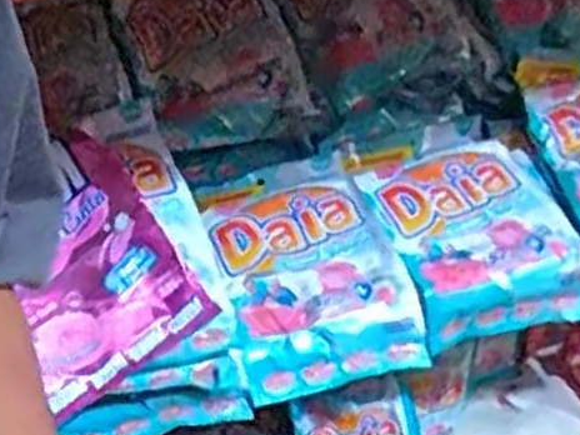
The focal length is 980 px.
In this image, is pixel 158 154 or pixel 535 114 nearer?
pixel 158 154

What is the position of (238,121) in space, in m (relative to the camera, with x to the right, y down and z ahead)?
(-0.044, -0.082, 0.832)

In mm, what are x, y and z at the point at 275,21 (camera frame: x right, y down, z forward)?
(-13, -175, 878)

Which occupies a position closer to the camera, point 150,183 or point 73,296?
point 73,296

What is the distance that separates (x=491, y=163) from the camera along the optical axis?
2.881ft

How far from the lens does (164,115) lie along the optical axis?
32.34 inches

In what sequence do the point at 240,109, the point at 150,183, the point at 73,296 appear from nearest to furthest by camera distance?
the point at 73,296, the point at 150,183, the point at 240,109

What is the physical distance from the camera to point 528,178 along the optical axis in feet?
2.846

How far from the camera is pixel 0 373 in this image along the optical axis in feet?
1.378

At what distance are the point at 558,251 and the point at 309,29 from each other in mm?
286

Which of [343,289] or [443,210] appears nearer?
[343,289]

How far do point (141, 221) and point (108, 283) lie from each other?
5.0 centimetres

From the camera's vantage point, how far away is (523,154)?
2.905 feet

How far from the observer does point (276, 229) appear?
79.8 centimetres

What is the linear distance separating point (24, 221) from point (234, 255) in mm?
328

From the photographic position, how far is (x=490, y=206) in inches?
33.26

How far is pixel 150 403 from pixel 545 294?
0.332 meters

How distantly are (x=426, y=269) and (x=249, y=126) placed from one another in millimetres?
193

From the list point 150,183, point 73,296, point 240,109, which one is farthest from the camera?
point 240,109

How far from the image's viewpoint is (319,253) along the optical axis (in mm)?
777

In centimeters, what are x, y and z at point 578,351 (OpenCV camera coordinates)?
(31.2, 14.6, 108.8)

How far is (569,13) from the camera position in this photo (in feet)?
3.042

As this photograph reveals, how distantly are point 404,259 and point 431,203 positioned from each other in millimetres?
81
